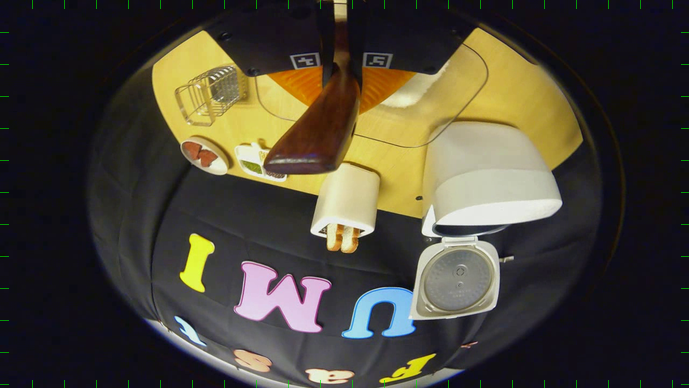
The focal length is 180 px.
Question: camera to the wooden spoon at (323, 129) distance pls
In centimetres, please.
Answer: 7.0 centimeters.

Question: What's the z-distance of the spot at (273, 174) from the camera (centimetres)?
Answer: 51.4 centimeters.

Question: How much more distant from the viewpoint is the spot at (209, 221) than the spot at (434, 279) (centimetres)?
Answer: 26.9 centimeters.

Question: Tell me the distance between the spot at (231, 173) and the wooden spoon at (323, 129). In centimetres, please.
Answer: 65.2 centimeters.

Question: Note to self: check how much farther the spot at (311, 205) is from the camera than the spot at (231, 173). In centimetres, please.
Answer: 14.4 centimeters.

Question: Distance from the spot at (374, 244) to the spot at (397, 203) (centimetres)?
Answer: 22.3 centimeters.

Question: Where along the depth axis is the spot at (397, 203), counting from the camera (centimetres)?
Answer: 60.8 centimeters.

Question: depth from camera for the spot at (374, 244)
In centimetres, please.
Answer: 67.4 centimeters.

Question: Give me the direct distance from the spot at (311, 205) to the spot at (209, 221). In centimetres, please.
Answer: 48.5 centimeters.

